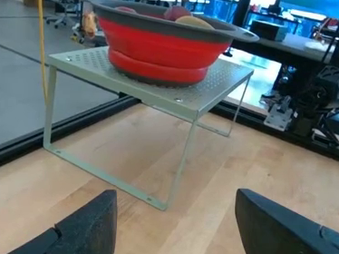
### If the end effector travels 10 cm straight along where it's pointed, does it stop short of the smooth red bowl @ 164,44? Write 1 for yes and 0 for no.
1

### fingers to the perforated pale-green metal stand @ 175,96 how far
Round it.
26 cm

